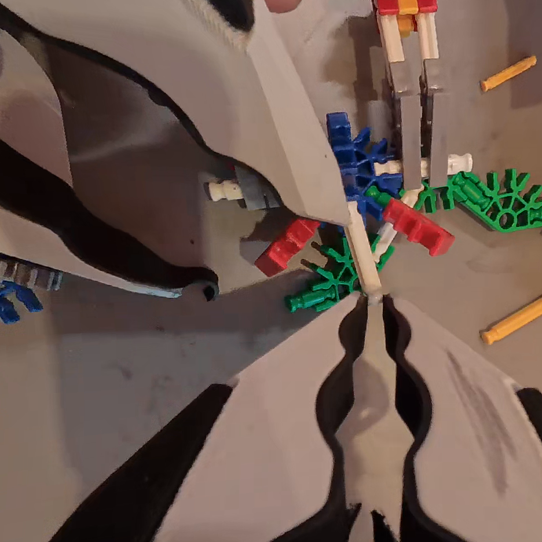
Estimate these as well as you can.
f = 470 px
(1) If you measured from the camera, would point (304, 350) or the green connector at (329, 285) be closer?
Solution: The closer one is point (304, 350).
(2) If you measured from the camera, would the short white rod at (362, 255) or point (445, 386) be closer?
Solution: The closer one is point (445, 386).
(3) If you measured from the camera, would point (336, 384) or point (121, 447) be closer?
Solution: The closer one is point (336, 384).
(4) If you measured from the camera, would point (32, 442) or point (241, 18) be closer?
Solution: The closer one is point (241, 18).
